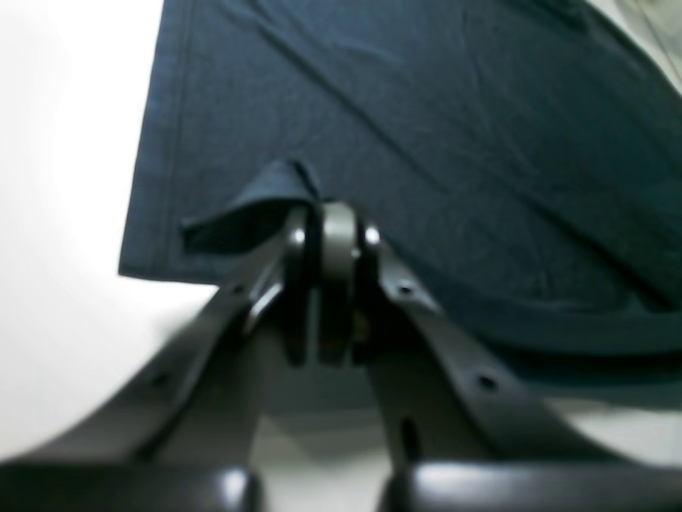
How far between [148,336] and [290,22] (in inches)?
10.26

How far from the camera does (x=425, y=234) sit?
0.259m

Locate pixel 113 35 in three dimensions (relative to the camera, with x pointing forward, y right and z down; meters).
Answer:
(0.237, -0.144, -0.139)

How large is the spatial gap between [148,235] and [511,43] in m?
0.438

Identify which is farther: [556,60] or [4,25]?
[556,60]

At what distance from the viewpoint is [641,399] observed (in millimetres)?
258

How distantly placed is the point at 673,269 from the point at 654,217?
59 millimetres

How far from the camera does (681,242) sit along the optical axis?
38.6 cm

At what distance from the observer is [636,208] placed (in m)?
0.380

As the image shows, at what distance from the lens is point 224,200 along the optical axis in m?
0.213

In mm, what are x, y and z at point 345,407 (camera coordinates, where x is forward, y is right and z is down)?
(189, 2, 74)

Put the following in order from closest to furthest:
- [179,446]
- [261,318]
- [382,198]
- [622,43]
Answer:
[179,446] → [261,318] → [382,198] → [622,43]

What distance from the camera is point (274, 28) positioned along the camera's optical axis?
291mm

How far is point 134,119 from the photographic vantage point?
0.712 feet

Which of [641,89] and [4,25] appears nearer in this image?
[4,25]

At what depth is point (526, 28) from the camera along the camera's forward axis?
0.470 meters

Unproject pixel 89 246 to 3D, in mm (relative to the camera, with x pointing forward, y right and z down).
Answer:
(177, -120, -5)

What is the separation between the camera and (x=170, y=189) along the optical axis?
8.05 inches

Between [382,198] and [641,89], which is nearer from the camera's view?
[382,198]

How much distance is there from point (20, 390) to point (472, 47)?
1.468ft

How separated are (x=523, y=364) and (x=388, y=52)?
27.0cm

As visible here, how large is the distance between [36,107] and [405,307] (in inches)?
9.07

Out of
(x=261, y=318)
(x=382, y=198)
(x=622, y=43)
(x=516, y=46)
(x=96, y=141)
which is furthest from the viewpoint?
(x=622, y=43)
